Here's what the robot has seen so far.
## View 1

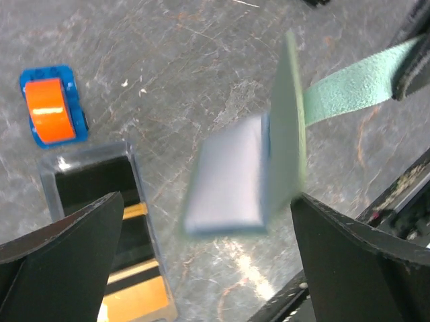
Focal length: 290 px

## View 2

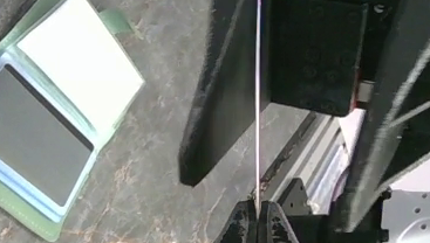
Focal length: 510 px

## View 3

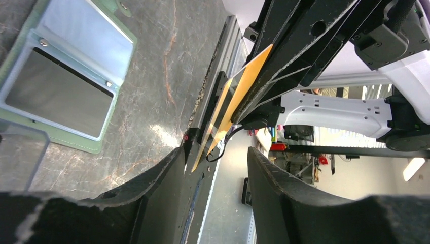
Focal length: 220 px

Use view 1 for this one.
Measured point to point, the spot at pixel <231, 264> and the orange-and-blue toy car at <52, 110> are 28.0 cm apart.
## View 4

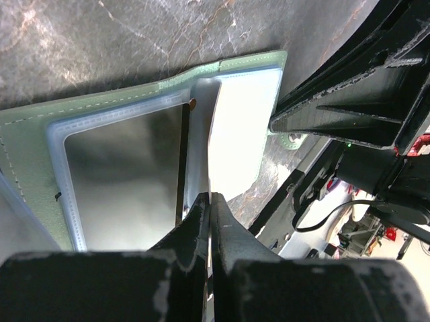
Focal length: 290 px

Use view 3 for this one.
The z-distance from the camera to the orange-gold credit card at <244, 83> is 14.6 cm.
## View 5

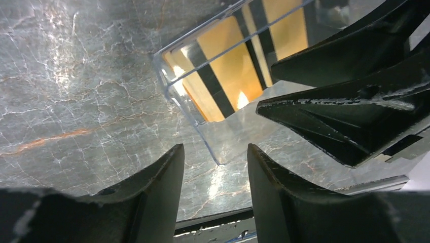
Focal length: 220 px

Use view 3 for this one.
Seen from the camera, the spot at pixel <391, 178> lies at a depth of 378.2 cm.
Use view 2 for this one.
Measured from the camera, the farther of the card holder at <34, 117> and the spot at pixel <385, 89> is the card holder at <34, 117>.
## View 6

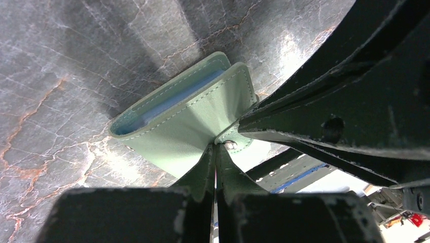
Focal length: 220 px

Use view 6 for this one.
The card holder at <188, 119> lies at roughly 12.1 cm from the camera.
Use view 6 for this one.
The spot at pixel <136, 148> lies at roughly 12.3 cm from the camera.
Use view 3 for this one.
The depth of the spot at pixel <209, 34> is 49.1 cm.
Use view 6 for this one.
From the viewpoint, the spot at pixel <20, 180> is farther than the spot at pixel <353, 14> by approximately 6.4 cm.
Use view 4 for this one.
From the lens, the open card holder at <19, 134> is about 9.3 cm away.
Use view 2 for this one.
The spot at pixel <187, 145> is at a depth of 17.0 cm.
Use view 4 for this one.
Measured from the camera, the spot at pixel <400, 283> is 3.1 cm away.
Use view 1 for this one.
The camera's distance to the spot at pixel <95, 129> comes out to 36.1 cm.
